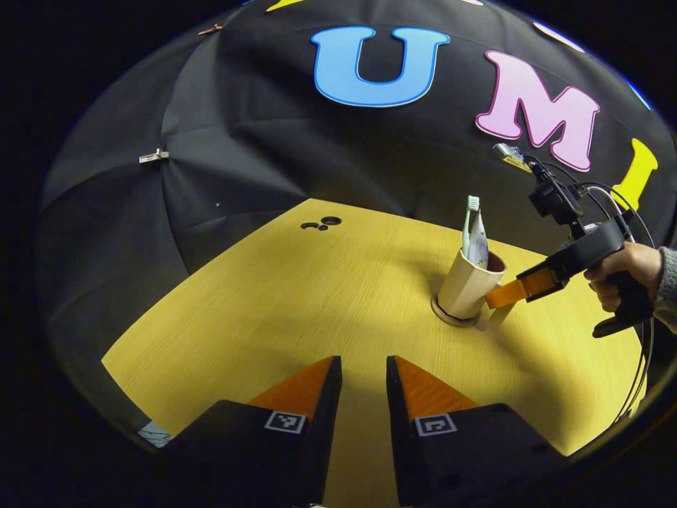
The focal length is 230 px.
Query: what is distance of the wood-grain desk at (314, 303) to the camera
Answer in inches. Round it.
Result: 13
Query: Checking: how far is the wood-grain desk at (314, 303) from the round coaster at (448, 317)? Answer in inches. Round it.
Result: 8
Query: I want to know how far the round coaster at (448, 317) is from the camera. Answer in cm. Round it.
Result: 30
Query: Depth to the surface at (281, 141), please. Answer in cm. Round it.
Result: 57
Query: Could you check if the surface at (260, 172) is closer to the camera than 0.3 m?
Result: No
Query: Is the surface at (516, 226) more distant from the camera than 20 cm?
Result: Yes
